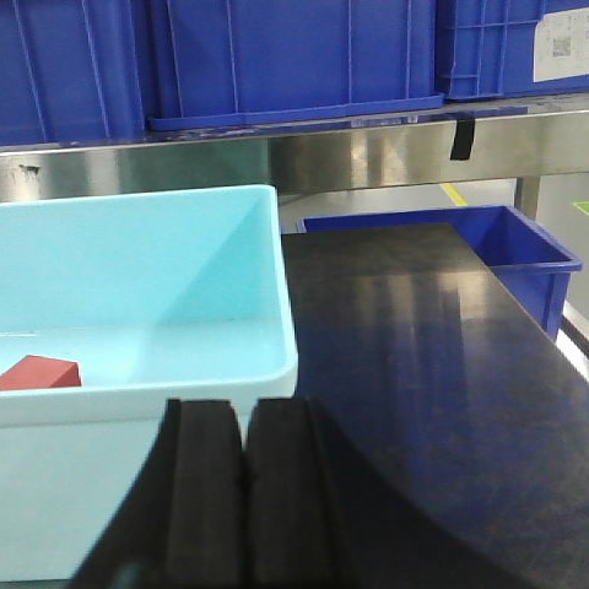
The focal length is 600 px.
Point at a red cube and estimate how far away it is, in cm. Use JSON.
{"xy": [37, 372], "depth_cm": 34.1}
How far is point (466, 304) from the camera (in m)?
0.456
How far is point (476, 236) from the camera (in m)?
1.341
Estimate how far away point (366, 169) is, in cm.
58.1
